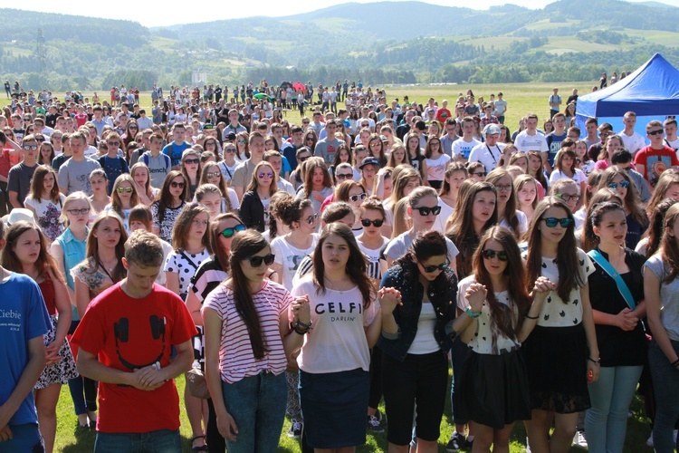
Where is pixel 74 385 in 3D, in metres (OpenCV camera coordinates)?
(-2.22, 1.33, 5.62)

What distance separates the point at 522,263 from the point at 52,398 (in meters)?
3.41

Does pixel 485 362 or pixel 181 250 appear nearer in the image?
pixel 485 362

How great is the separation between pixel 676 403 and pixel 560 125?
9.09m

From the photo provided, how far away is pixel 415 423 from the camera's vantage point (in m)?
4.91

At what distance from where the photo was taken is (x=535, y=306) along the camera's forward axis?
14.1ft

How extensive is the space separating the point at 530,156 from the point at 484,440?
18.4ft

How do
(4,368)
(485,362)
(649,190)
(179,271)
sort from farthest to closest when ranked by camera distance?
(649,190) → (179,271) → (485,362) → (4,368)

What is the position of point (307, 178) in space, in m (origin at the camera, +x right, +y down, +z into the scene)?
(-0.39, -0.59, 8.11)

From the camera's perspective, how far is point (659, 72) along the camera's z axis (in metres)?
17.2

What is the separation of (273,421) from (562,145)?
740cm

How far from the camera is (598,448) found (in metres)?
4.70

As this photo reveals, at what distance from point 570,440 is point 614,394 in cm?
45

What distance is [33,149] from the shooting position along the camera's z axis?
9.38 metres

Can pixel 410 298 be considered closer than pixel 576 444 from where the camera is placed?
Yes

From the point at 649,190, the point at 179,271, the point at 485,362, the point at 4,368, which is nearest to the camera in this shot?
the point at 4,368

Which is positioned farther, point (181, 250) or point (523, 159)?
point (523, 159)

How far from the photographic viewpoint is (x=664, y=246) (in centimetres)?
459

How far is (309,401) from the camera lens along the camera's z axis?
4219mm

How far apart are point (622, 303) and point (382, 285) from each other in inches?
68.5

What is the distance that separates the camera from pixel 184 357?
3.92 metres

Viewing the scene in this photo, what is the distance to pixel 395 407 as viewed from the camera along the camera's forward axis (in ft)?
14.3

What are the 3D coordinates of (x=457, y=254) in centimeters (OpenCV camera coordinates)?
(88, 21, 500)
